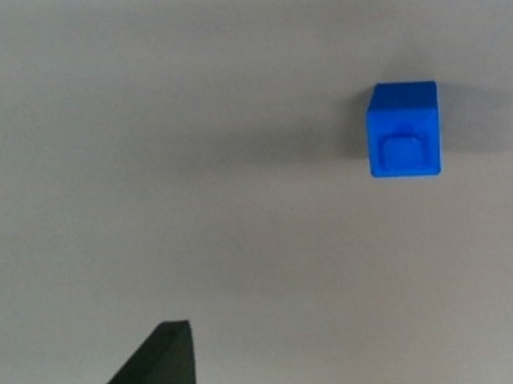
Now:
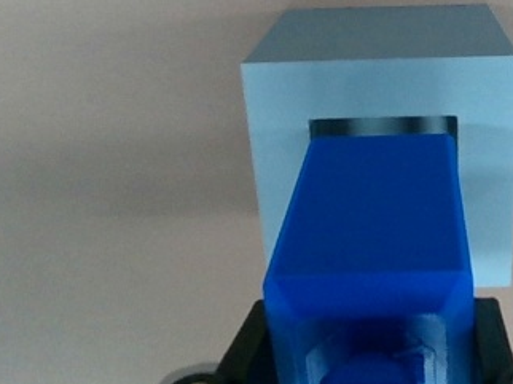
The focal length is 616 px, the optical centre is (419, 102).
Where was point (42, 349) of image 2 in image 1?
[433, 211]
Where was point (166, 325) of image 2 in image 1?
out of view
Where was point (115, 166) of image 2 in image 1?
[509, 70]
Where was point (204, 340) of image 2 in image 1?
out of view
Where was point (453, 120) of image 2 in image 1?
out of view
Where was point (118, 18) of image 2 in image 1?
out of view
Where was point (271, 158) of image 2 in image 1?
out of view
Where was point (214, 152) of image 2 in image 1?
out of view
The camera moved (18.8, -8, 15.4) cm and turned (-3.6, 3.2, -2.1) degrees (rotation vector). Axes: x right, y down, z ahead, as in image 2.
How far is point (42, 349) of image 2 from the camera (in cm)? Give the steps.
In image 1: (433, 211)
Lens distortion: too large to triangulate
Depth ≈ 33.3 cm
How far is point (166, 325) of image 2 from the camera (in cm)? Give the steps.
In image 1: out of view, so can't triangulate
Depth ≈ 32.9 cm
